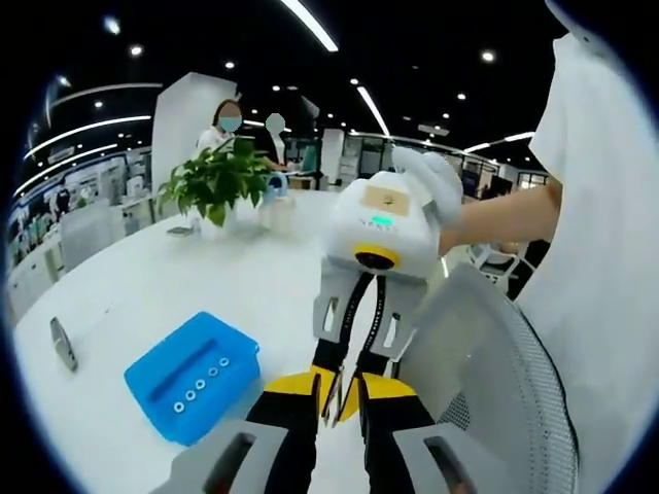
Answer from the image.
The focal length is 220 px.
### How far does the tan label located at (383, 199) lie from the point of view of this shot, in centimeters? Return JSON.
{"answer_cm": 10.8}

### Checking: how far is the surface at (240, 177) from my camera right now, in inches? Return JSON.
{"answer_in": 21.8}

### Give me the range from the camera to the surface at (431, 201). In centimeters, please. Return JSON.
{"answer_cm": 10.5}

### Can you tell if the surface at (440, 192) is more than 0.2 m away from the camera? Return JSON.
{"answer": false}

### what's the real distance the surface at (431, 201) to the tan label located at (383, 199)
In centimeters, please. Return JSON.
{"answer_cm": 2.7}

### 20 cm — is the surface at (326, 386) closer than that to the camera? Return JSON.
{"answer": true}

